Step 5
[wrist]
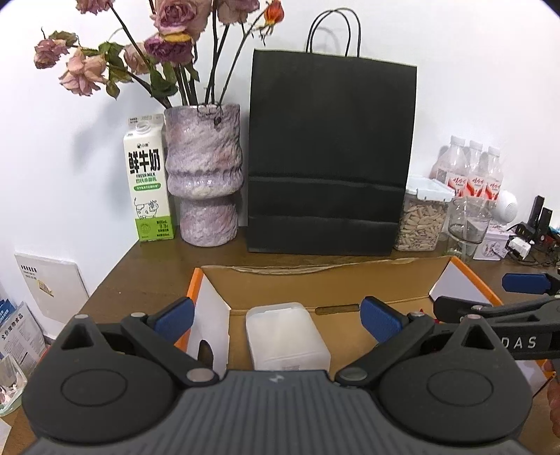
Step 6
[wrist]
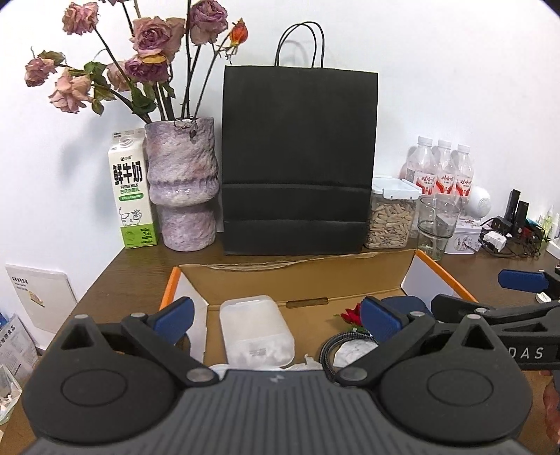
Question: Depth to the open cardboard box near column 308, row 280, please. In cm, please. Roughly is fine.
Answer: around 33 cm

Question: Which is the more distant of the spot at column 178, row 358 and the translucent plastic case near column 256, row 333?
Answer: the translucent plastic case near column 256, row 333

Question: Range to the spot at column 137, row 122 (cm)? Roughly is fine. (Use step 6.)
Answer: around 47 cm

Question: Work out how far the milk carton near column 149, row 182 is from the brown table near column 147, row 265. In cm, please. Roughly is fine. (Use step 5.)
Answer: around 15 cm

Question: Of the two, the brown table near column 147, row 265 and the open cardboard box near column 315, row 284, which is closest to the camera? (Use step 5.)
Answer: the open cardboard box

